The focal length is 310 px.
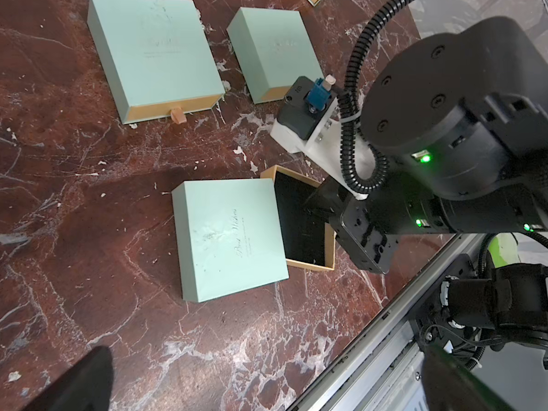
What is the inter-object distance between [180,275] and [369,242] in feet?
0.535

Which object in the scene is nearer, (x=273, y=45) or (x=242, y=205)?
(x=242, y=205)

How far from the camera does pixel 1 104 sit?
22.1 cm

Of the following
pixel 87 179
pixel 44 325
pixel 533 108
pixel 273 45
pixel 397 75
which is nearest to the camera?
pixel 533 108

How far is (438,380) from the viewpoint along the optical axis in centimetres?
9.0

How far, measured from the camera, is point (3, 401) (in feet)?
0.653

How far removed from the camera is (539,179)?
0.471 ft

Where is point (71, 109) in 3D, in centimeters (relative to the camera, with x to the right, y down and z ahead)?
(-16.7, -7.4, 24.6)

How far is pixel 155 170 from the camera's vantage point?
27.8 centimetres

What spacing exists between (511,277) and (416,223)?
11.28 inches

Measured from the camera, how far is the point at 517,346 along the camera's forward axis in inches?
23.79

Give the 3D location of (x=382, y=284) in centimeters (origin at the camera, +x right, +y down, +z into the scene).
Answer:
(14.4, 9.8, 42.7)

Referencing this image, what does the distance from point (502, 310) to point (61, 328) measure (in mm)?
486

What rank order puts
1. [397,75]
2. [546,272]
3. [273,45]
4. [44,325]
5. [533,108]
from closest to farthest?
[533,108], [397,75], [44,325], [273,45], [546,272]

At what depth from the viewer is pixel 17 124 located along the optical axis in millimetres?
224

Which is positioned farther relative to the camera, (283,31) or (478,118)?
(283,31)

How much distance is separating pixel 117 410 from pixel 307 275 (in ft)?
0.680

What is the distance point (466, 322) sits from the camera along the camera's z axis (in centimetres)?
46.2

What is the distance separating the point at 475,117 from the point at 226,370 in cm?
26.5

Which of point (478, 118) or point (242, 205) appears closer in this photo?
point (478, 118)

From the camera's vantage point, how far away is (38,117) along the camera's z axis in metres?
0.233

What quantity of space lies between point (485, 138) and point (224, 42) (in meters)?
0.299

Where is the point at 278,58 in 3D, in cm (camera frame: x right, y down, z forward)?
(0.4, -15.7, 34.2)
